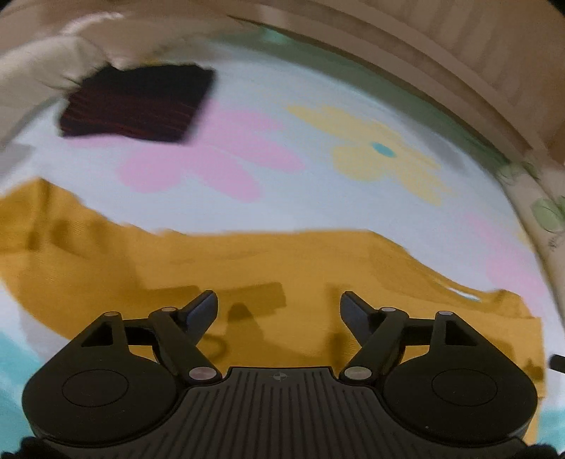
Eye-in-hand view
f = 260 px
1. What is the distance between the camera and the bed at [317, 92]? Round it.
I'd estimate 49 centimeters.
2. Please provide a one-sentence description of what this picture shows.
A mustard-yellow garment lies spread across a light sheet with a pink and yellow flower pattern, with a dark rectangular item behind it and two black gripper fingers in the foreground.
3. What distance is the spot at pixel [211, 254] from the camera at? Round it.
Estimated at 19 centimeters.
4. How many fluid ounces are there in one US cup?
Eight fluid ounces
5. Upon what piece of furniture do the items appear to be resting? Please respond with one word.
Bed
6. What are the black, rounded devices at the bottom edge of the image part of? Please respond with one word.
Gripper
